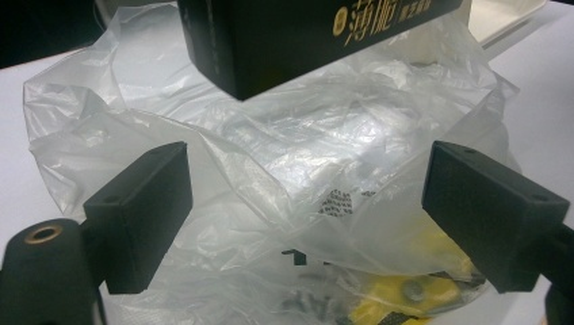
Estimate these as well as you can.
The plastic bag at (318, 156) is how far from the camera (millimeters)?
~245 mm
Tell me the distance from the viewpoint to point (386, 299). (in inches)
~6.0 in
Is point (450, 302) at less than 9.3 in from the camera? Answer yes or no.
yes
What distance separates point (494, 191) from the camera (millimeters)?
~76 mm
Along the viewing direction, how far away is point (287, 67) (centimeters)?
~12.1 cm
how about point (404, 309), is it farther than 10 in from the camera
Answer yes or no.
no
